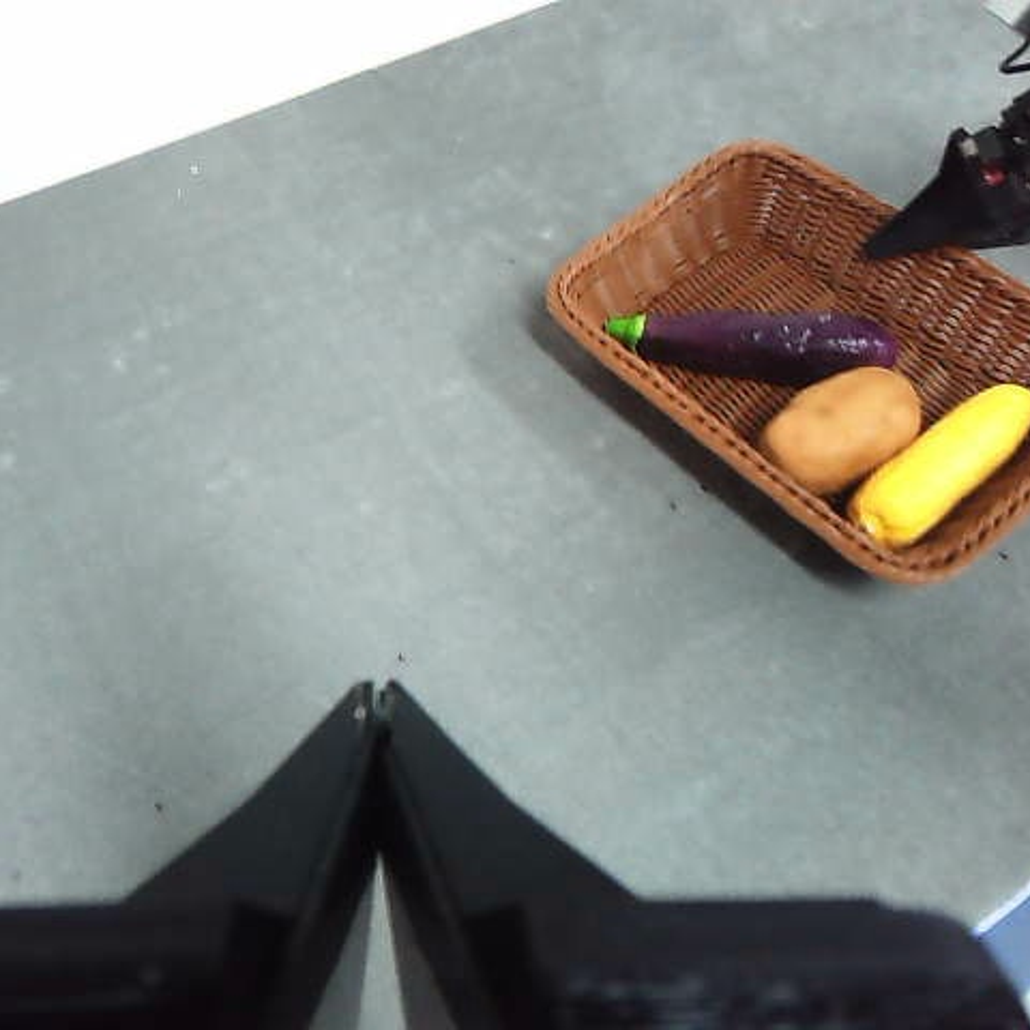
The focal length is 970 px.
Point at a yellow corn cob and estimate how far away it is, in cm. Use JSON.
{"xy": [947, 462], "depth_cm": 51.7}
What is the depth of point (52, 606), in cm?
56.1
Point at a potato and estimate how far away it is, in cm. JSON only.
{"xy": [840, 428], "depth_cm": 53.5}
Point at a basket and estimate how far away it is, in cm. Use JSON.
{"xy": [700, 428], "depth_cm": 54.8}
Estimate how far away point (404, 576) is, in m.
0.56
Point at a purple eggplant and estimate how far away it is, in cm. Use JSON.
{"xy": [767, 337], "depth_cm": 58.5}
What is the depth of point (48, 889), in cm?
46.8
